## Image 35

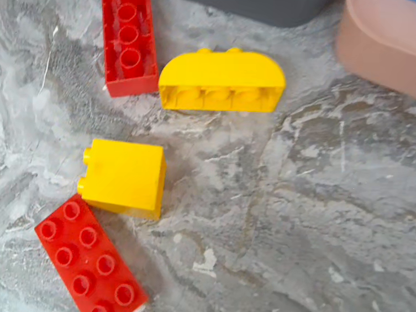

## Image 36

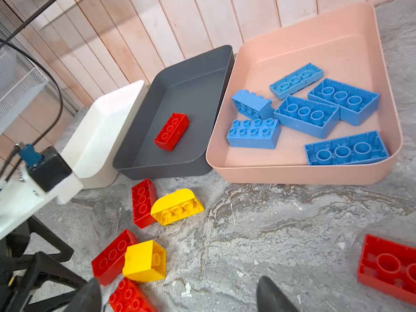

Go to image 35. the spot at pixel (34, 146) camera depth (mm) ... 222
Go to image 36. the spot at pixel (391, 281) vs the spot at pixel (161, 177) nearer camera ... spot at pixel (391, 281)
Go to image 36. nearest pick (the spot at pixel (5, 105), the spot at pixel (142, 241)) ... spot at pixel (142, 241)
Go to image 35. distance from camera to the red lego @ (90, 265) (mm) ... 188
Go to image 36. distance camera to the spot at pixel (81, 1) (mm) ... 530
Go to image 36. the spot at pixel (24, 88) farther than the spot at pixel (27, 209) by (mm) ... 373
